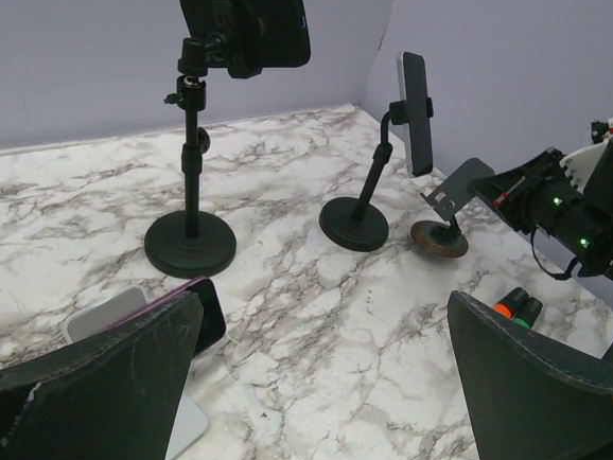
### To look directly at the phone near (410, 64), should a person facing the camera head-on turn left or right?
left

### Suppose the image is cut down the middle and the two halves trade places. Would the round stand near (177, 254) then sit in the left-hand half?
no

